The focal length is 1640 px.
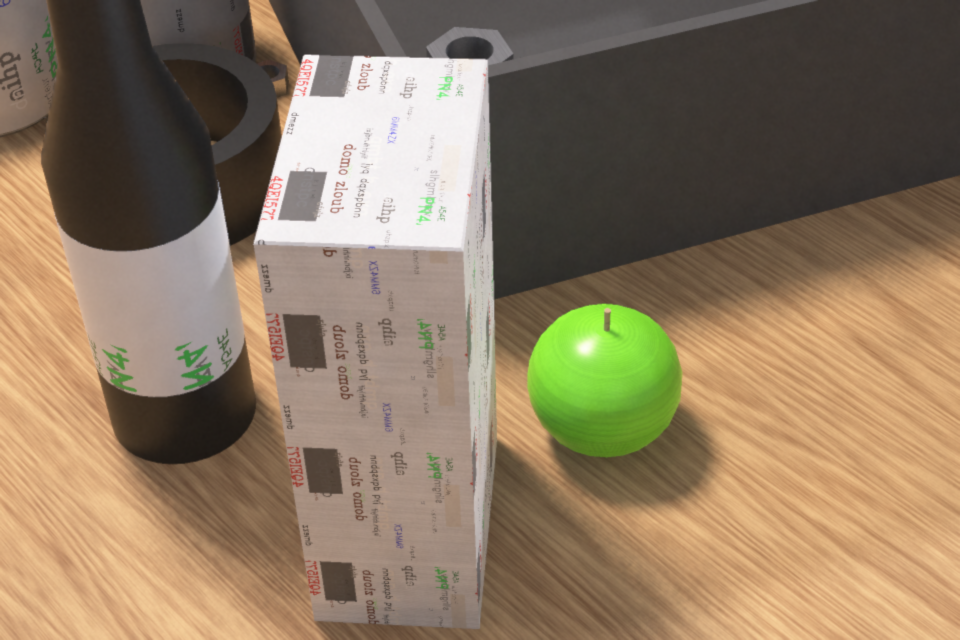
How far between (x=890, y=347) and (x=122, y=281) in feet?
1.06

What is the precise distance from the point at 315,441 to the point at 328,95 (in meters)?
0.11

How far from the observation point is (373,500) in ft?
1.80

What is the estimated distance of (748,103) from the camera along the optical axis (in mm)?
697

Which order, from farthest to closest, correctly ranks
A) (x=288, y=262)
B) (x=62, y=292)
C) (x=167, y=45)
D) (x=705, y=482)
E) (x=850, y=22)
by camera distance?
1. (x=167, y=45)
2. (x=62, y=292)
3. (x=850, y=22)
4. (x=705, y=482)
5. (x=288, y=262)

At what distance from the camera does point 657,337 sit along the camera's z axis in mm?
632

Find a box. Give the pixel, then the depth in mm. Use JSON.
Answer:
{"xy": [386, 333], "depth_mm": 494}

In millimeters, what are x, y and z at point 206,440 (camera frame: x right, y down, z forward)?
(-109, 48, 654)

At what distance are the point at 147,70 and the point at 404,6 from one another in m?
0.35

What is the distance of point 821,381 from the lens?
2.240 ft

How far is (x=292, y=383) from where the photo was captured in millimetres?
513

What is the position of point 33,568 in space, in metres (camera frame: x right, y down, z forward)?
(-0.170, 0.095, 0.623)

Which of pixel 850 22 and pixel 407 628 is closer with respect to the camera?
pixel 407 628

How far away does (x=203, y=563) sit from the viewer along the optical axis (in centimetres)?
62.3

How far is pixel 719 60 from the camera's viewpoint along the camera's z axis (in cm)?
67.5

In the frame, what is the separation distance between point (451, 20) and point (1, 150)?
0.24 meters

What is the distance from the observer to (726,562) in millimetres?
617

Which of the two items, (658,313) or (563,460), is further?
(658,313)
